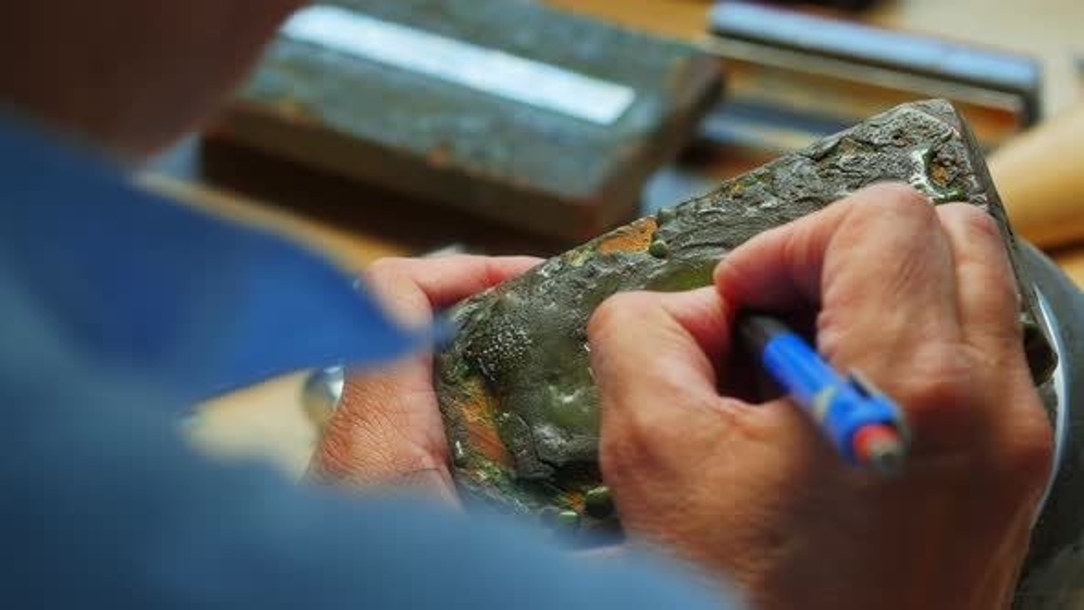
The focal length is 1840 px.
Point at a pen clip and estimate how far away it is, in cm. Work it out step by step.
Position in the image: (879, 395)
Edge pixels: (849, 370), (910, 443)
Apparent span = √((910 − 849)² + (443 − 370)²) = 95 px
Real span ≈ 2.9 cm
Depth = focal length × real span / apparent span = 1840 × 2.9 / 95 = 56.2 cm
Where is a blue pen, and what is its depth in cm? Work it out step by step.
Position in the image: (831, 397)
Edge pixels: (743, 316), (904, 462)
Apparent span = √((904 − 743)² + (462 − 316)²) = 217 px
Real span ≈ 6.5 cm
Depth = focal length × real span / apparent span = 1840 × 6.5 / 217 = 55.1 cm
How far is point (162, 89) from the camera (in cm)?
47.8
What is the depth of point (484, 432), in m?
0.716
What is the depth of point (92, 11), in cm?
45.0
